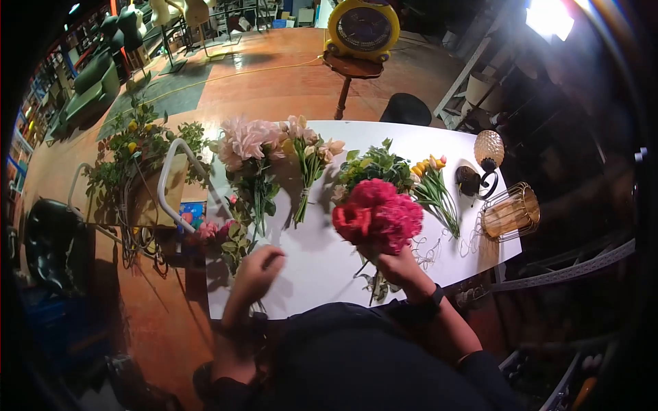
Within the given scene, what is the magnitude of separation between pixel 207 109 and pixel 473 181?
85.69 inches

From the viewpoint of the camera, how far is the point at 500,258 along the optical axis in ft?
2.320

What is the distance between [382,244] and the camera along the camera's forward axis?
25.5 centimetres

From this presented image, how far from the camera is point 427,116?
1.340m

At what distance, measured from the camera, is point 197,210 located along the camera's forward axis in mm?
764

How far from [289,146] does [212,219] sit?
1.144 ft

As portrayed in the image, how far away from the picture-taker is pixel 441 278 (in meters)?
0.633

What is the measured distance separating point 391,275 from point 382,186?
0.138 meters

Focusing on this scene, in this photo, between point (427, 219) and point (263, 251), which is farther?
point (427, 219)

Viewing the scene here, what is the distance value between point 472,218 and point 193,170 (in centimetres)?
114.1

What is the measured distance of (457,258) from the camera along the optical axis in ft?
2.203

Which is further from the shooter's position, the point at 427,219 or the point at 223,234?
the point at 427,219

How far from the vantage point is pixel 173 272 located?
116.3 centimetres

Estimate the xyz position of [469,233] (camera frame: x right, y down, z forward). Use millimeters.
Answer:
(577, 128, 718)

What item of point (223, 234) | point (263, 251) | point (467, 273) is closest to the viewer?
point (263, 251)

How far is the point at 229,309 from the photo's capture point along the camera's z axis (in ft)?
1.019

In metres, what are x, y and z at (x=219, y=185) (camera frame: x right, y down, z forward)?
(-0.364, -0.058, 0.642)

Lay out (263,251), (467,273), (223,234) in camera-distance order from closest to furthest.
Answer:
(263,251) → (223,234) → (467,273)

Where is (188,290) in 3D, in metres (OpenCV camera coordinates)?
(-0.903, 0.571, 1.058)

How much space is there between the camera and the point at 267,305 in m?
0.534

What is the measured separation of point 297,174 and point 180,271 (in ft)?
4.108

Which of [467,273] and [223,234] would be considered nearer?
[223,234]

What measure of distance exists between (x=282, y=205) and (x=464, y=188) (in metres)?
0.744
